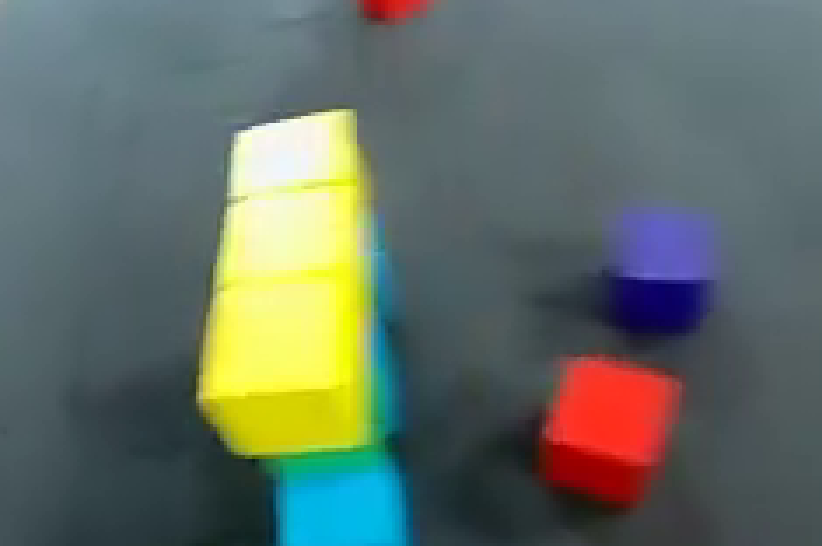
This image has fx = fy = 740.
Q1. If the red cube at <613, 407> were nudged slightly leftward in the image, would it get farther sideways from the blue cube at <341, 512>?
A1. No.

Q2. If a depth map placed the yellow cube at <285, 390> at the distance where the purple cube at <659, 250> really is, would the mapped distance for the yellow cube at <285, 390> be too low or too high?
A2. Too high.

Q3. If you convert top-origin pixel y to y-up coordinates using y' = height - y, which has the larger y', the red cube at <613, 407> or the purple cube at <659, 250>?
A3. The purple cube.

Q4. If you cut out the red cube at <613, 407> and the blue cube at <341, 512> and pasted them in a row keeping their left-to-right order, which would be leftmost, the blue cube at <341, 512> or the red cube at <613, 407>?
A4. The blue cube.

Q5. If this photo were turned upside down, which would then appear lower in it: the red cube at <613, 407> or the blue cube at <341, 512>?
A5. The red cube.

